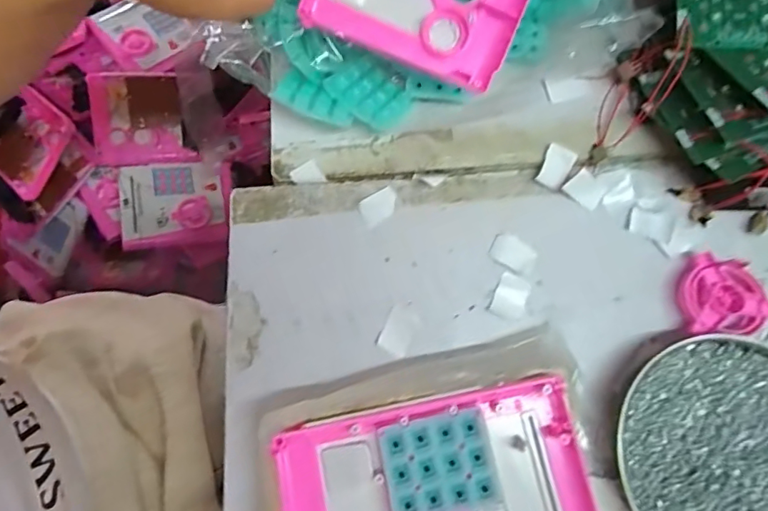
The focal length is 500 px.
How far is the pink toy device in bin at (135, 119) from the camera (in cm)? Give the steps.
Edges: (87, 76), (198, 159)
Physical size: about 20.7 cm
Size in pixels = sqrt((198 - 87)^2 + (159 - 76)^2) = 139 px
Depth = focal length * physical size / size in pixels = 500 * 20.7 / 139 = 74.5 cm
